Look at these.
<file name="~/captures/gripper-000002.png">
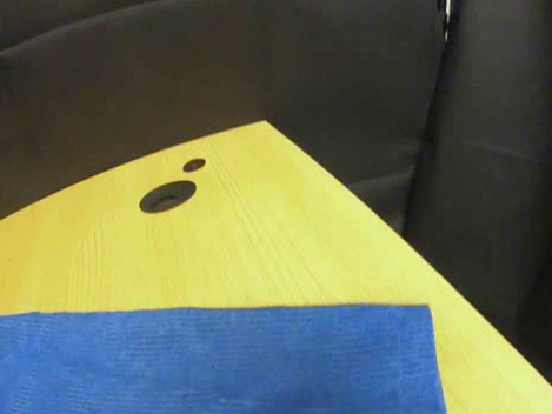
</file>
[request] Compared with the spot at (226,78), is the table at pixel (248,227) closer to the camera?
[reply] Yes.
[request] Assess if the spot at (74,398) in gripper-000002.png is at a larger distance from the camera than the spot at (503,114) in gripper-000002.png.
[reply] No.
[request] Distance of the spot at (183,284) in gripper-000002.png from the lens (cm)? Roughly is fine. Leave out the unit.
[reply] 23
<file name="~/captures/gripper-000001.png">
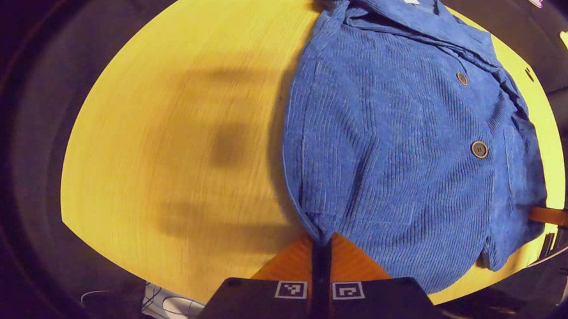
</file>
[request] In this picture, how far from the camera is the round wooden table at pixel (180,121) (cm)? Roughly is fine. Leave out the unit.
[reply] 17
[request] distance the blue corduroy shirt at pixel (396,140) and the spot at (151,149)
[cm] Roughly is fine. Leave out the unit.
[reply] 21
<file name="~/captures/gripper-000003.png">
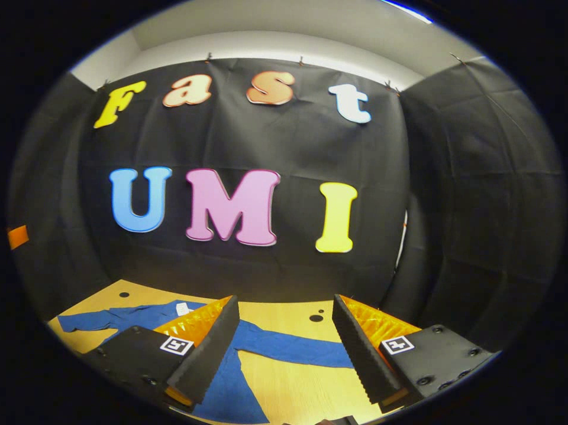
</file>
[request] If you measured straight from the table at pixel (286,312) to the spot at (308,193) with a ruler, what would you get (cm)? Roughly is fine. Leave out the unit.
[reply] 56
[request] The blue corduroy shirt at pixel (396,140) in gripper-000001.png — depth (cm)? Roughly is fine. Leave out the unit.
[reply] 14
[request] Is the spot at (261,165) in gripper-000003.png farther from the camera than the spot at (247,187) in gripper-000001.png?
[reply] Yes.
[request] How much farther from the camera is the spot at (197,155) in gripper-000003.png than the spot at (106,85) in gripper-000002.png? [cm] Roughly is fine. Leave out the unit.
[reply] 25
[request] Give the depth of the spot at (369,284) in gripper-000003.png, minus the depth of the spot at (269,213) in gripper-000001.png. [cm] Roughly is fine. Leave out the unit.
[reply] 64
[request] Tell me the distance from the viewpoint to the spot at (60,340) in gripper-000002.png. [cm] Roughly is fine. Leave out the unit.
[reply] 20
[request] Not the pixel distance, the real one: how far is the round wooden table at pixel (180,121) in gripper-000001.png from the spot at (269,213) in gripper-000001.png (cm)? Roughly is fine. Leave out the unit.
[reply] 12
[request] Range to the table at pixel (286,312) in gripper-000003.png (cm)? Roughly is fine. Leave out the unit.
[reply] 68
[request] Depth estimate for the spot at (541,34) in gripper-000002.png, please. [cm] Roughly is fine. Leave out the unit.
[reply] 37
